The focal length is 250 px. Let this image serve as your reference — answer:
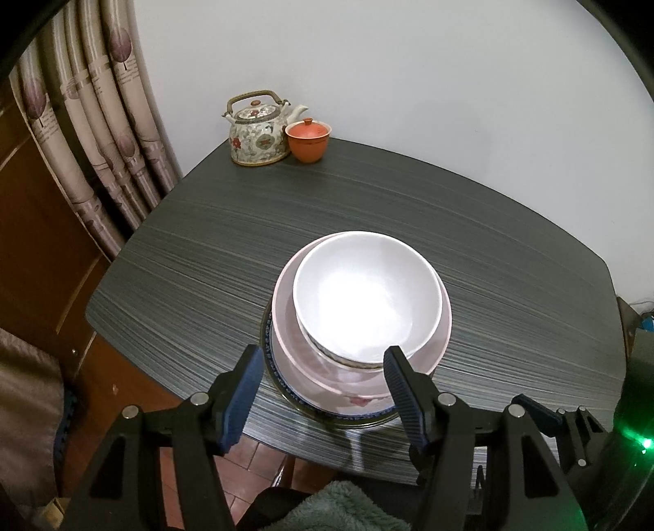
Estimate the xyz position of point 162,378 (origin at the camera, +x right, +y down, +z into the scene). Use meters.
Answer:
(-0.162, 0.097, 0.205)

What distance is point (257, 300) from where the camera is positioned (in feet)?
0.87

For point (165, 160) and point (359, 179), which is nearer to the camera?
point (359, 179)

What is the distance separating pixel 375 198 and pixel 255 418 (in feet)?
1.12

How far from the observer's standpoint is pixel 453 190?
0.41m

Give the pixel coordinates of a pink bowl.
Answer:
[286,327]

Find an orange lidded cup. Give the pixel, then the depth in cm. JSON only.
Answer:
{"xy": [307, 140], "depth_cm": 38.8}

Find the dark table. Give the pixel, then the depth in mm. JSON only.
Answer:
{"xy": [490, 246], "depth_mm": 331}

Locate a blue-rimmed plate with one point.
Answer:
(267, 352)

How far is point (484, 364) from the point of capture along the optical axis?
0.22 metres

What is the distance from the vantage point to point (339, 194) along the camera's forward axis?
379 millimetres

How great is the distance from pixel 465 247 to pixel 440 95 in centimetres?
30.2

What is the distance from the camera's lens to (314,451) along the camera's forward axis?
178mm

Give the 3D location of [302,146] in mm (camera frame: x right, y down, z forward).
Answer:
(-38, -239, 402)

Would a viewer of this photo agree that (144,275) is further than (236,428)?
Yes

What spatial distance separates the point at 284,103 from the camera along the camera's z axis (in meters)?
0.40

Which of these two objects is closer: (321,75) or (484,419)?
(484,419)

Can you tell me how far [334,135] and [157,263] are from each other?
0.44 m

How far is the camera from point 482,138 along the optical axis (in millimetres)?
369

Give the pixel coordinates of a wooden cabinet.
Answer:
(36,246)

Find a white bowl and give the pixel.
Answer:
(367, 293)

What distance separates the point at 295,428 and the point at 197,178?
44.2 cm

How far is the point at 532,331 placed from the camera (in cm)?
24.5
